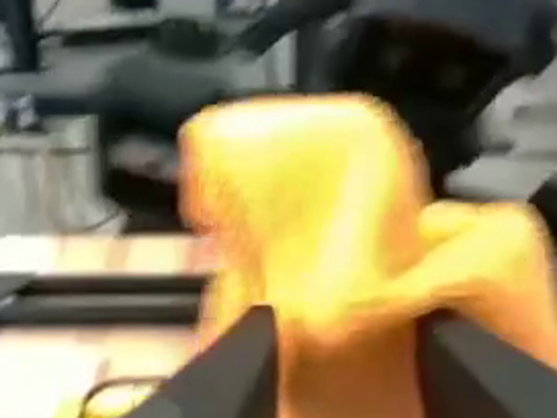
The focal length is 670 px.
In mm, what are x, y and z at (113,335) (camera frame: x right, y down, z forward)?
(-176, 135, 712)

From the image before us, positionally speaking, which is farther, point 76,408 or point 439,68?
point 76,408

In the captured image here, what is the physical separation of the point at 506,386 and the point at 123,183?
0.541ft

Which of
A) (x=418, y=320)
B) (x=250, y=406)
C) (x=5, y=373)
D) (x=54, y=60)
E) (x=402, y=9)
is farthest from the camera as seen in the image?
(x=54, y=60)

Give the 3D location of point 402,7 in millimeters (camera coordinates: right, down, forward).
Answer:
(33, -53, 176)

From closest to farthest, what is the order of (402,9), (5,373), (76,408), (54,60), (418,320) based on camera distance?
(418,320) → (402,9) → (76,408) → (5,373) → (54,60)

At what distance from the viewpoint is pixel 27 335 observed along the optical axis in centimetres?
71.2

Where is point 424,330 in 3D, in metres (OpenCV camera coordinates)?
(0.022, 0.018, 0.098)

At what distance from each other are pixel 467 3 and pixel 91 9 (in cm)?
116.4

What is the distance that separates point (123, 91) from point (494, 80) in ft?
0.359

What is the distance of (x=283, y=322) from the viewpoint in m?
0.111

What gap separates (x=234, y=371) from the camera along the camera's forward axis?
79mm

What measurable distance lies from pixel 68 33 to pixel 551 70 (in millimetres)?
3184

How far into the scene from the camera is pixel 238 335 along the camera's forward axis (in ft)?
0.298

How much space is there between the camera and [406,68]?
19.7 cm

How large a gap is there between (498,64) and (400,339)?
105 millimetres

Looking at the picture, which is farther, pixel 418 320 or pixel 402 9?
pixel 402 9

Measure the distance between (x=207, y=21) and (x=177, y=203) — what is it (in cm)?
95.2

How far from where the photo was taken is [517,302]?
10.7cm

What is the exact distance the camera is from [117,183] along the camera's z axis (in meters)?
0.218

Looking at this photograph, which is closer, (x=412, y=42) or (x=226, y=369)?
(x=226, y=369)

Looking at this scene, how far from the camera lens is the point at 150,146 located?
0.681 feet

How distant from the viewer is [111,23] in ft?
3.722
